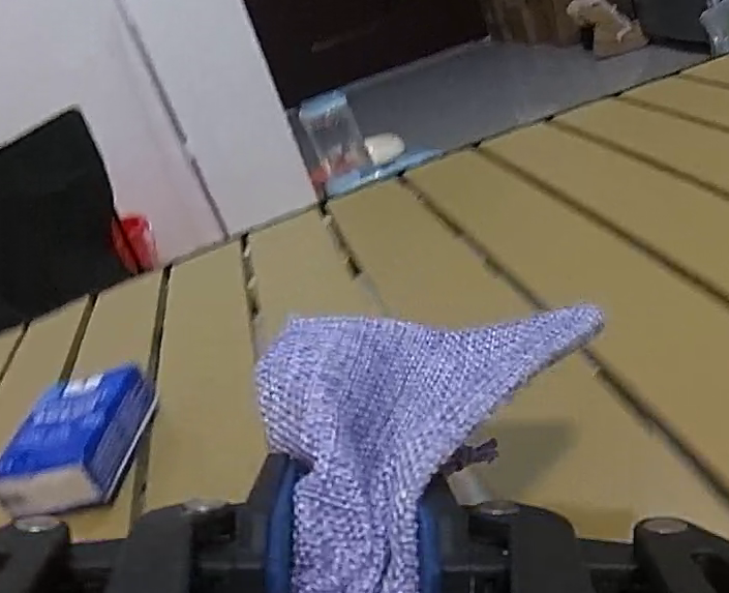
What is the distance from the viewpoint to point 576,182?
42.5 cm

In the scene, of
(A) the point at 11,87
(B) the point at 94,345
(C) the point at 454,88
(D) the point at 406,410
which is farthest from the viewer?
(C) the point at 454,88

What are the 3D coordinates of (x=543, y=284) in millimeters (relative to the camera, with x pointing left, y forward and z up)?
(-79, 333, 5)

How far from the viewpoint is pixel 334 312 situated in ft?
1.257

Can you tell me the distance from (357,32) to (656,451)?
3.934m

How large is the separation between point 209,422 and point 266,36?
12.406ft

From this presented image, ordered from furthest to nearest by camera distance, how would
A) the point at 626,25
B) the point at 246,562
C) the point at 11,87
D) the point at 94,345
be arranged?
the point at 626,25, the point at 11,87, the point at 94,345, the point at 246,562

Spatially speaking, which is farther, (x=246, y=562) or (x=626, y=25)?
(x=626, y=25)

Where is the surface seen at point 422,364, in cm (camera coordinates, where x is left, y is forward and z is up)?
(-1.1, 15.2, -1.3)

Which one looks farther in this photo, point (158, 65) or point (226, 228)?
point (226, 228)

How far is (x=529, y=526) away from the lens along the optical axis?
0.094 meters

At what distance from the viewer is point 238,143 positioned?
5.598ft

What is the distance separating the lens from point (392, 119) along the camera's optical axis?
3.082 m

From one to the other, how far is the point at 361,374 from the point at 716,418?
13.6 cm

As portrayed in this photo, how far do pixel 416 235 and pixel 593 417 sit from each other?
8.35 inches

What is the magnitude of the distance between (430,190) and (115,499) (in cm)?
29.2

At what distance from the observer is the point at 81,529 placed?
27.8 centimetres

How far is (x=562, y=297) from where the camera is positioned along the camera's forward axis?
1.042ft

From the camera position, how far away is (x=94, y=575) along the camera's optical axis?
0.087m

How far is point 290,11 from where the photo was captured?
3.787m

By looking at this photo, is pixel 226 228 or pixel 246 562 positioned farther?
pixel 226 228

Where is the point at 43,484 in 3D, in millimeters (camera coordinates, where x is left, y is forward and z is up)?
(129, 284, -76)

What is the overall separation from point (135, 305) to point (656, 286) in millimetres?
334
